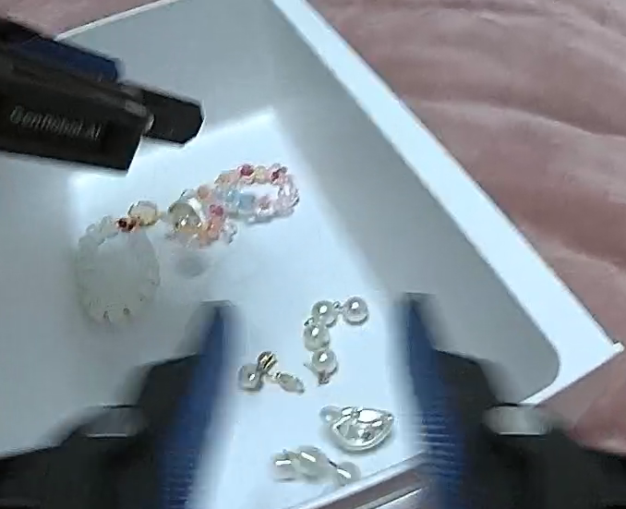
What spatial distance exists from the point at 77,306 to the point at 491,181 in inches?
9.25

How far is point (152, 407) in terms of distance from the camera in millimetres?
86

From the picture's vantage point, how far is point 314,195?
0.323 m

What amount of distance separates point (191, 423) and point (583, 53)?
393 millimetres

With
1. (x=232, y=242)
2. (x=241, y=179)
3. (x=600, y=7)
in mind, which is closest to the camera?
(x=232, y=242)

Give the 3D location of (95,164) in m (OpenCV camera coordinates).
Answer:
(-0.059, -0.023, 0.146)

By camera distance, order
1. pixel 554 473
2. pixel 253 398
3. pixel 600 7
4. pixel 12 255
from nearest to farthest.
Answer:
pixel 554 473 → pixel 12 255 → pixel 253 398 → pixel 600 7

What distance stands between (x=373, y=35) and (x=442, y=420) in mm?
374

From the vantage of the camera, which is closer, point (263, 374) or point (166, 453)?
point (166, 453)

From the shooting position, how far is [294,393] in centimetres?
24.8

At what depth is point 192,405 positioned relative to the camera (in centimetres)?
9.0

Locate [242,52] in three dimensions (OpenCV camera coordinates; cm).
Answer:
(-4.5, -12.7, 34.3)

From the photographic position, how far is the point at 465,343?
7.56 inches

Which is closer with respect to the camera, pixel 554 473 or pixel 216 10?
pixel 554 473

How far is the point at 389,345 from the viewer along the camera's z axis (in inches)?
10.12

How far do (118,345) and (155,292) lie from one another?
3.6 centimetres

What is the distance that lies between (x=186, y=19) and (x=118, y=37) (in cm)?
4.3

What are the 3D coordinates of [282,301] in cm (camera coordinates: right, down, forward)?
(-1.5, 2.3, 28.2)

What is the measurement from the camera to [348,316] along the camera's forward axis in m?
0.269

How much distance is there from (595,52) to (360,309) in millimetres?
272

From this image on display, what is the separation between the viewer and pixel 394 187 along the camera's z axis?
212 mm

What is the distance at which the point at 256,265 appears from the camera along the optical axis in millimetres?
298

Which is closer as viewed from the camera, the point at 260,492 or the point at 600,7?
the point at 260,492
